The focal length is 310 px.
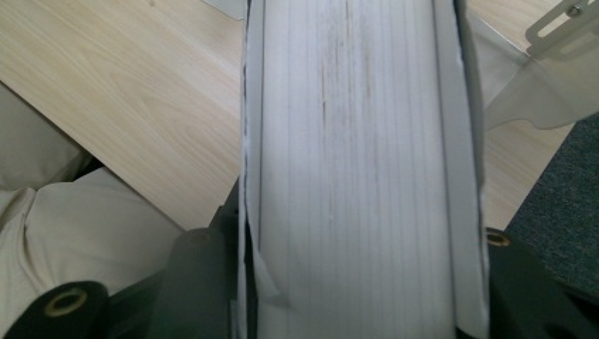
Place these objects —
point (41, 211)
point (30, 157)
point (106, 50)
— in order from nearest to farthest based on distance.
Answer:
point (106, 50) → point (41, 211) → point (30, 157)

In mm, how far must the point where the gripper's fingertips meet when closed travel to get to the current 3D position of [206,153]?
197

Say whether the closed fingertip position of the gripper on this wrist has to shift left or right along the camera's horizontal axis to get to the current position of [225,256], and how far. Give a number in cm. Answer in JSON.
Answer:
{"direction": "left", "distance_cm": 2.6}

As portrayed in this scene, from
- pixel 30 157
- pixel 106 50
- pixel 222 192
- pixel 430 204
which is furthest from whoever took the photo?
pixel 30 157

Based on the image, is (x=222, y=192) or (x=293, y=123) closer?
(x=293, y=123)

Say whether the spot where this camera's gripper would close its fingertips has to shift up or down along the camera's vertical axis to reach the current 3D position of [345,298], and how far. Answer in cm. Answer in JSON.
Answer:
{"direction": "down", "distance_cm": 2.2}

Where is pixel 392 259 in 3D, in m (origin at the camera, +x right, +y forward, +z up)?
(0.020, 0.067, -0.020)

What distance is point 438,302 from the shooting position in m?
0.065

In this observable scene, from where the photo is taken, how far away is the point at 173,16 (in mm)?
302

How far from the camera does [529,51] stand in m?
0.285

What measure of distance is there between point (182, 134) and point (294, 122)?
0.792 ft

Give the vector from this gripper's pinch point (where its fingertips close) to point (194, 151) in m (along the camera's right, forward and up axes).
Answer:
(-0.106, 0.172, 0.022)

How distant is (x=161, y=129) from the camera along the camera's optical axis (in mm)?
288

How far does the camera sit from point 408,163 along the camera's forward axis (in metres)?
0.069

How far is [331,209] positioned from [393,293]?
0.022 metres

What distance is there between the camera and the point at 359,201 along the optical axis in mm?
69

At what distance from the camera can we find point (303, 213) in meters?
0.070

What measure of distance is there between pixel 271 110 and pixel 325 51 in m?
0.019

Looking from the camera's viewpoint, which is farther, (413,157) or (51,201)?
(51,201)

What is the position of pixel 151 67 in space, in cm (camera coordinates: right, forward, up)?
(-14.3, 29.6, 9.9)

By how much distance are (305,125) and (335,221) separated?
2.3cm

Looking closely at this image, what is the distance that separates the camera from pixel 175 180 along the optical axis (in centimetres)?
28.2

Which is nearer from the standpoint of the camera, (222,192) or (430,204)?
(430,204)

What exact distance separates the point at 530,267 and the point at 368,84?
0.053 meters

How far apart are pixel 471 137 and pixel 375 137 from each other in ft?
0.066

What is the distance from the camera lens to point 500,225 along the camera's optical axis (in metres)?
0.268

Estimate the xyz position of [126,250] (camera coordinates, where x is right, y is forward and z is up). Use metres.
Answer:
(-0.209, 0.370, -0.099)
